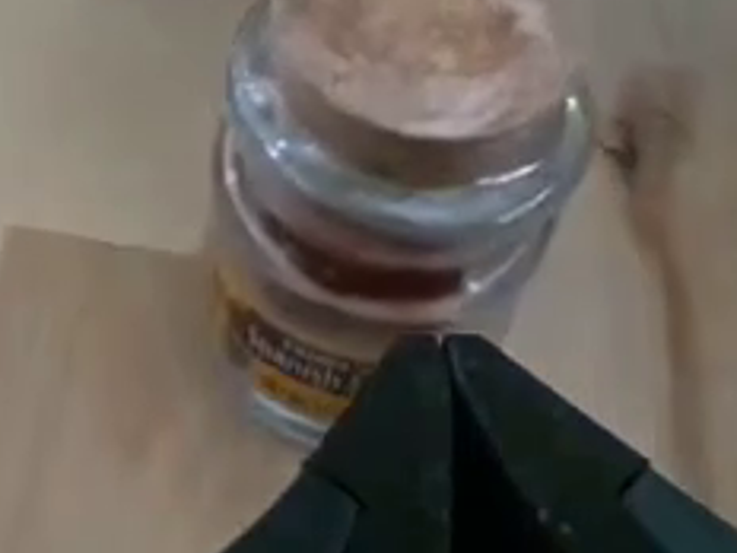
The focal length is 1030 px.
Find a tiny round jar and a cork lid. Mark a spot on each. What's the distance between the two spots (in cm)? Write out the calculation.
Tiny round jar: pixel (401, 147), depth ≈ 10.0 cm
Cork lid: pixel (417, 58), depth ≈ 10.5 cm
Gap in the image plane ≈ 1.0 cm
Depth gap = 10.5 − 10.0 = 0.5 cm
Distance = √(gap in the image plane² + depth gap²) = √(1.0² + 0.5²) = 1.1 cm
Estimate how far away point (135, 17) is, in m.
0.178
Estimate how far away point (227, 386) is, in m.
0.141
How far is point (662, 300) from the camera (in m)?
0.159
